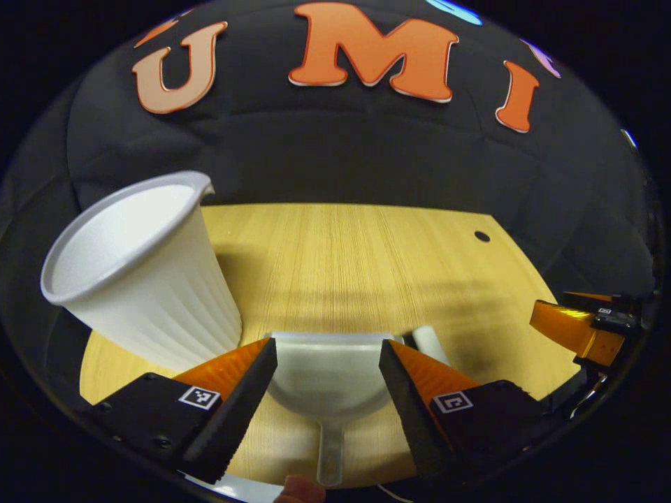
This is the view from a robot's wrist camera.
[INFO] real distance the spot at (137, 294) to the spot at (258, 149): 0.42 m
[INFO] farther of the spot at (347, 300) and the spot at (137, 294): the spot at (347, 300)
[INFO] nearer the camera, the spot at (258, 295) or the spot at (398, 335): the spot at (398, 335)
